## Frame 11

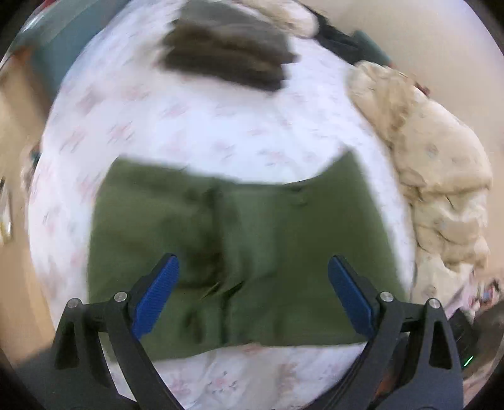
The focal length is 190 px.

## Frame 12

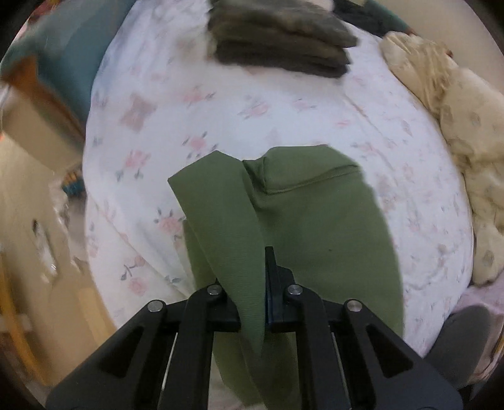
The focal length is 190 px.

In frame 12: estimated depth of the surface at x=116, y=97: 0.21 metres
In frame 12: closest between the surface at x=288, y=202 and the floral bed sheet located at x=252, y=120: the surface at x=288, y=202
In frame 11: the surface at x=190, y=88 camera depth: 0.33 metres
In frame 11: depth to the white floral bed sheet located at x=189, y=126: 0.31 metres
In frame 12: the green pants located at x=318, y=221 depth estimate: 0.17 metres
